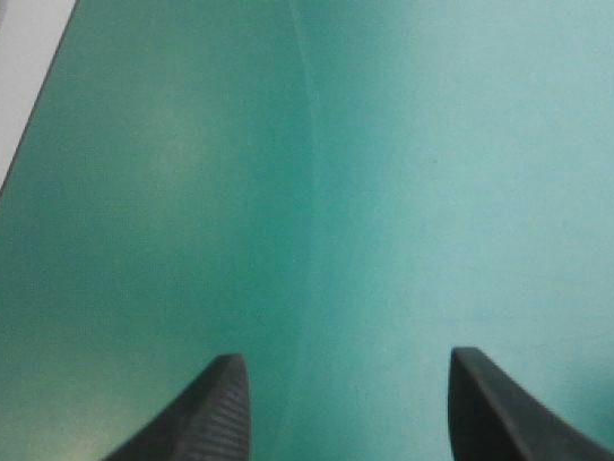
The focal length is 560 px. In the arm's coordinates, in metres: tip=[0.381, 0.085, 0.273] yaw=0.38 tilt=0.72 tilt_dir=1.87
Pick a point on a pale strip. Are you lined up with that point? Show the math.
Pale strip: pixel (2, 68)
Where the gripper would land if lowered vertically: (323, 427)
Gap right in the picture ≈ -0.210 m
Gap up in the picture ≈ 0.235 m
Picture right, in the arm's axes = (cos(yaw), sin(yaw)) = (cos(0.38), sin(0.38)) = (0.929, 0.371)
Picture up, in the arm's axes = (-sin(yaw), cos(yaw)) = (-0.371, 0.929)
Move = gap right * picture right + gap up * picture up = -0.210 * (0.929, 0.371) + 0.235 * (-0.371, 0.929) = (-0.282, 0.140) m
Goal = tip + move = (0.381, 0.085) + (-0.282, 0.140) = (0.099, 0.225) m
Length of the move = sqrt((-0.282)^2 + 0.140^2) = 0.315 m
Lined up (within 0.02 m)? 0.315 >= 0.02, so no
